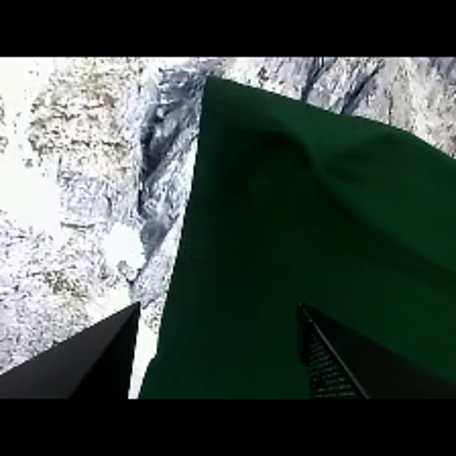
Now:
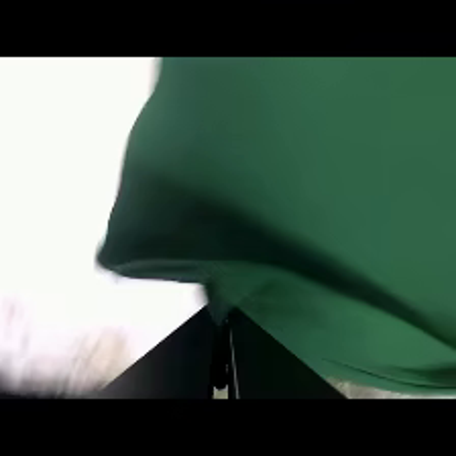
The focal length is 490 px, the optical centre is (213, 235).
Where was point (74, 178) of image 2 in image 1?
[135, 364]
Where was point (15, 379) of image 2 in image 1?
out of view
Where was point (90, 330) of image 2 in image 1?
out of view
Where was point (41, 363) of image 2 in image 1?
out of view
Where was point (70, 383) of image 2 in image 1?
out of view
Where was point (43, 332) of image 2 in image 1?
out of view
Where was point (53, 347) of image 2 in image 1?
out of view
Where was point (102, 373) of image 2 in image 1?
out of view
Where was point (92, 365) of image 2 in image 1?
out of view
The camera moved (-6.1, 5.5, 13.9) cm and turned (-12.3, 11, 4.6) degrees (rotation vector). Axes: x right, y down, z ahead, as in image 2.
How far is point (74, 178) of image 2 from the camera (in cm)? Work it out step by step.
Match in image 1: (135, 364)
Lens distortion: small
With the camera's turn undone = (135, 364) rotated by (12.3, -11, -4.6) degrees = (45, 269)
Shift in y = 269 - 178 = 91 px
Pixels from centre = 269 - 235 = 34 px
Depth = (focal length · move down - pixels from centre · move ahead) / shift = (490 · 5.5 - 34 · 13.9) / 91 = (2695 - 472.6) / 91 = 2222.4 / 91 = 24.4 cm
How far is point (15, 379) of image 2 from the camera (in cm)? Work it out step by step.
Match in image 1: out of view, so can't triangulate
Estimated depth ≈ 27.5 cm
